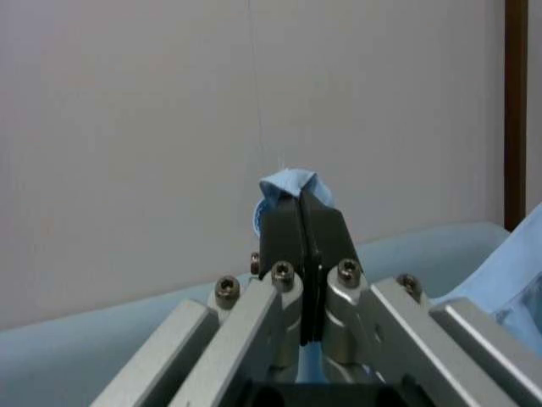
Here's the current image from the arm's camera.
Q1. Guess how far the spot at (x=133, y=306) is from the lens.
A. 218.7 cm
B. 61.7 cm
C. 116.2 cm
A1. B

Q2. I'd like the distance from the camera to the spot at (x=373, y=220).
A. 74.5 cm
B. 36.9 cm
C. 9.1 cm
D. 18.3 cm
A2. A

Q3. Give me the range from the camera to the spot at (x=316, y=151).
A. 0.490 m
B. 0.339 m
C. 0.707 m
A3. C

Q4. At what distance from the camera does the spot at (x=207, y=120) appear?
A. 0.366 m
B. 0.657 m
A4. B

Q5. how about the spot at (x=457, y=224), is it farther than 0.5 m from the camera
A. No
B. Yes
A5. B

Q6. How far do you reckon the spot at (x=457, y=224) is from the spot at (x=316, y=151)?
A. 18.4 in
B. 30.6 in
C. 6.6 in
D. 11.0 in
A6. A

